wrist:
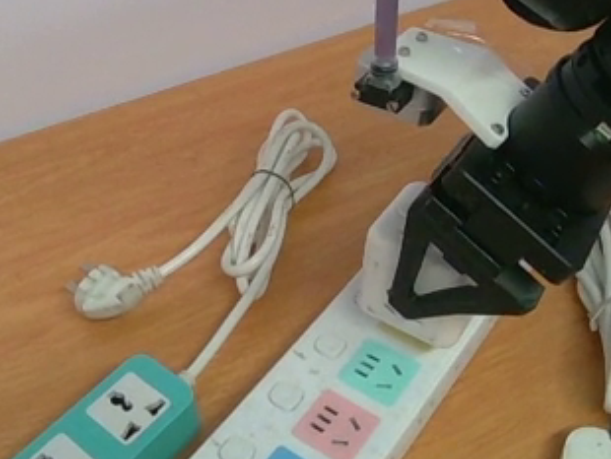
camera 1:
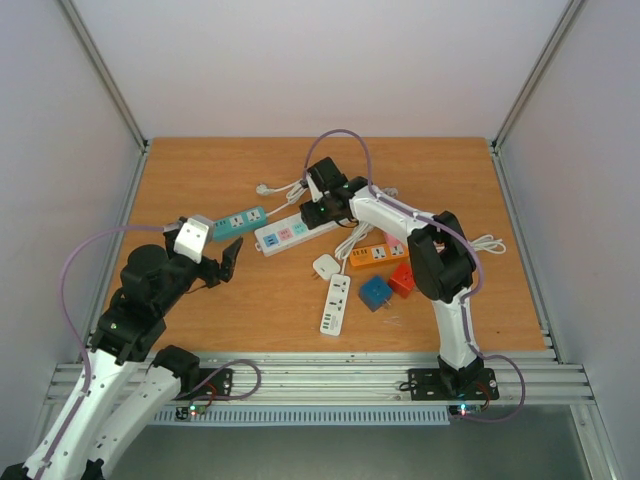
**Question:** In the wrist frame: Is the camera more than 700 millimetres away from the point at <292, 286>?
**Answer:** No.

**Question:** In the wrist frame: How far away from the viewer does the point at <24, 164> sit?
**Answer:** Approximately 610 millimetres.

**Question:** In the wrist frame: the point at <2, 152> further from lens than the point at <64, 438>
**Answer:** Yes.

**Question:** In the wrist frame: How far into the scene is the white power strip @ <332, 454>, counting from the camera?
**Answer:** Approximately 387 millimetres.

